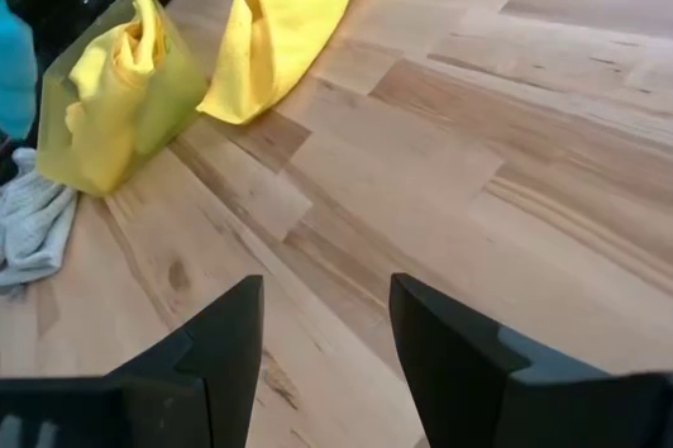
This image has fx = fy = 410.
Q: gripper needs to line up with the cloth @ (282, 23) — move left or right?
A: Left.
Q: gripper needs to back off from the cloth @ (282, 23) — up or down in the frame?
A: Down.
